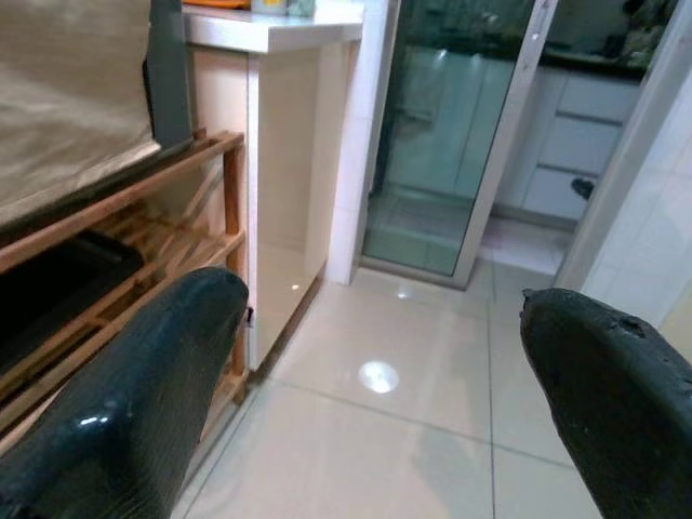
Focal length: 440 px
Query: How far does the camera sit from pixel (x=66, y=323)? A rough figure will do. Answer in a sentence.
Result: Pixel (x=66, y=323) has a depth from the camera of 20in.
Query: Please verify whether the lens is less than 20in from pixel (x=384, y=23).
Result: no
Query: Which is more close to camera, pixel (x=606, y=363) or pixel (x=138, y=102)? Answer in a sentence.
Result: Of pixel (x=606, y=363) and pixel (x=138, y=102), the camera is closer to pixel (x=606, y=363).
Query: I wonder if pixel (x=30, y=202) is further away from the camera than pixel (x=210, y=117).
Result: no
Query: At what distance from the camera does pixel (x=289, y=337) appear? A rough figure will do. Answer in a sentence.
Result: In camera coordinates, pixel (x=289, y=337) has a depth of 45in.
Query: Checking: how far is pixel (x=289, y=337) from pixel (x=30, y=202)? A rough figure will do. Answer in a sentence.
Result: The distance from pixel (x=289, y=337) to pixel (x=30, y=202) is 32in.
